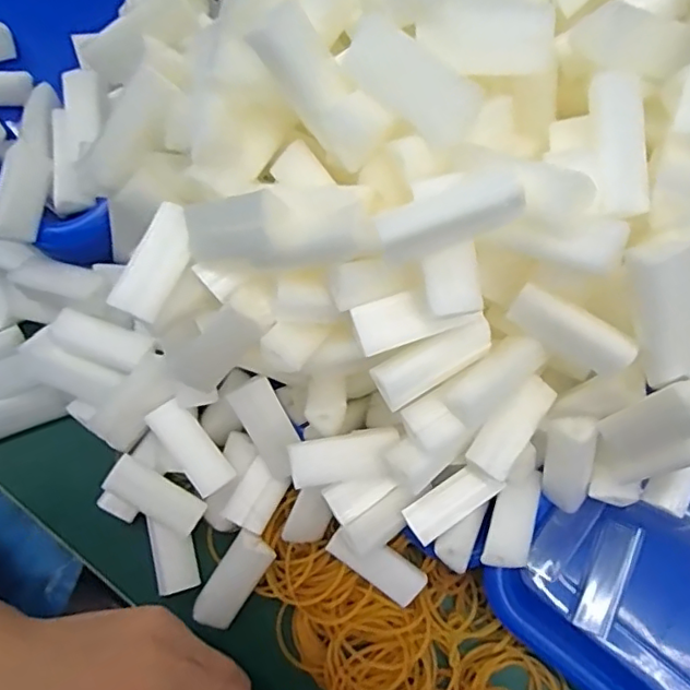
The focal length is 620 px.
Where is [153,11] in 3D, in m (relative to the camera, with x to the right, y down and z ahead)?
(-0.073, -0.128, 0.259)

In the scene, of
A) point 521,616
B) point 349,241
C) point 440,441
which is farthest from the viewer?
point 521,616

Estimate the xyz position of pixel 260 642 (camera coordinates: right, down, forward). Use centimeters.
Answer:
(-3.9, 14.2, 28.9)

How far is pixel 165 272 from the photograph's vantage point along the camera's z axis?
23.8 cm

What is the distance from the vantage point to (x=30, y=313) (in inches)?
13.01

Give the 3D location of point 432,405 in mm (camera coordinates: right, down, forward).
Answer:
(34, 24, 232)

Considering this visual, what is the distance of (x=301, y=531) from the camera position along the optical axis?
10.95 inches

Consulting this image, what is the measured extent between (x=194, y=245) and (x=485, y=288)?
108 mm

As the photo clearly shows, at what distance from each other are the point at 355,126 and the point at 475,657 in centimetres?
23.7

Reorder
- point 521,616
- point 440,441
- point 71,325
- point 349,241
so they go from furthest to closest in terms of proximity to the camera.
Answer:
point 71,325 > point 521,616 > point 440,441 > point 349,241

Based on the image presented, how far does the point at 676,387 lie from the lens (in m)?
0.20

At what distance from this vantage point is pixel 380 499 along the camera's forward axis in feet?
0.86

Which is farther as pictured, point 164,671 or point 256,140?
point 256,140

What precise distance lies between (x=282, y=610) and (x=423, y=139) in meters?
0.22

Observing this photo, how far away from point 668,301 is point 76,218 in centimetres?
25.9

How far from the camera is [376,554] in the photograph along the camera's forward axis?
268mm

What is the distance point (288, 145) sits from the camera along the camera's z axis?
9.39 inches

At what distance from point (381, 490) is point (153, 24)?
0.683 ft

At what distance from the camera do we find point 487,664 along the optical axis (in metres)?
0.28

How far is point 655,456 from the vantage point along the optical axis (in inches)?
8.85

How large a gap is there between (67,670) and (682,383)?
23.4cm

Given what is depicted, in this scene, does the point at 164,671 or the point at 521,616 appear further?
the point at 521,616

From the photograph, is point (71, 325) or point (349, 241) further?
point (71, 325)
